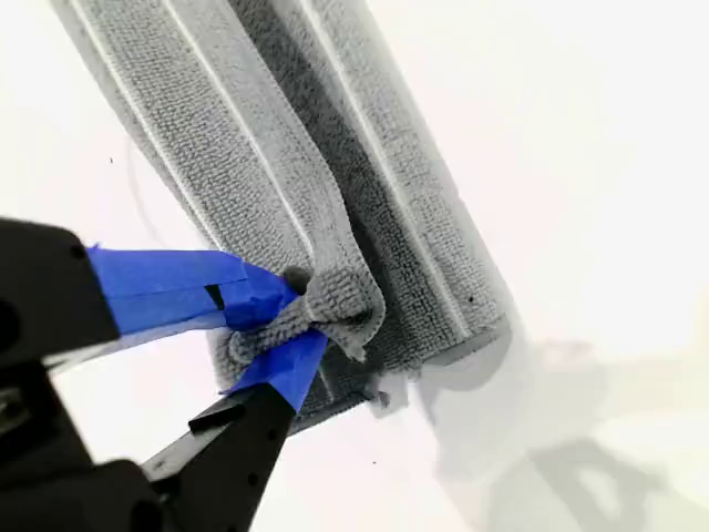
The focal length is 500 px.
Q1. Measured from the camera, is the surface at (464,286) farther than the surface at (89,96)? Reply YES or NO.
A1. NO

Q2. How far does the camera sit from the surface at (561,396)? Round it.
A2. 17 cm

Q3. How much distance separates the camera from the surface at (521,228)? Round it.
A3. 16 cm

